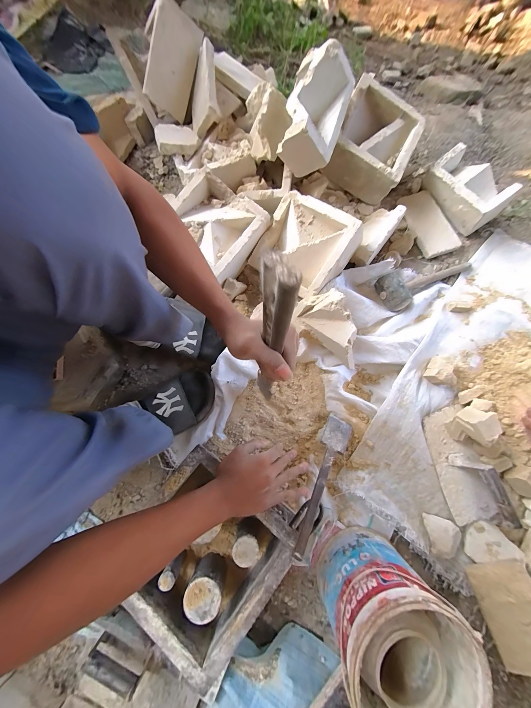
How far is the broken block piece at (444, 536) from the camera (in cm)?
47.7
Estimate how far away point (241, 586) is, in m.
0.369
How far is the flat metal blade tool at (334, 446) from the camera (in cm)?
45.6
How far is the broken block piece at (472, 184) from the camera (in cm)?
64.7
